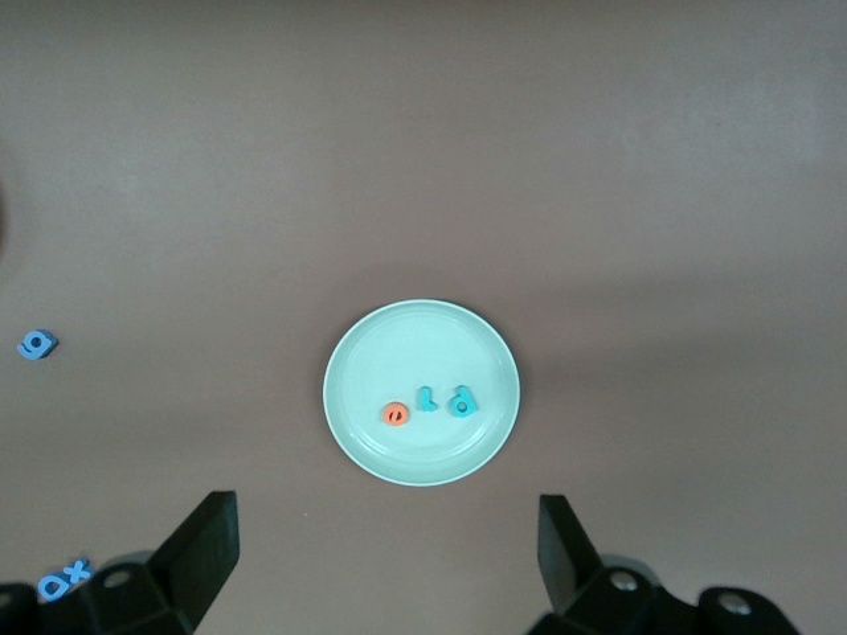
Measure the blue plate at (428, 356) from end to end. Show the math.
Real span ≈ 20.0 cm
Opposite edges: (353, 460), (489, 325)
Span in the image = sqrt((489 - 353)^2 + (460 - 325)^2) = 192 px
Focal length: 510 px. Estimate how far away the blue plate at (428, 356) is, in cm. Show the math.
Depth = focal length * real span / span in the image = 510 * 20.0 / 192 = 53.1 cm
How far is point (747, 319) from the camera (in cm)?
53.3
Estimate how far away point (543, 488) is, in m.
0.567
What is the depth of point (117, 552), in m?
0.575
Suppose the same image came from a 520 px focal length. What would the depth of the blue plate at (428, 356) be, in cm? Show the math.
Depth = focal length * real span / span in the image = 520 * 20.0 / 192 = 54.2 cm
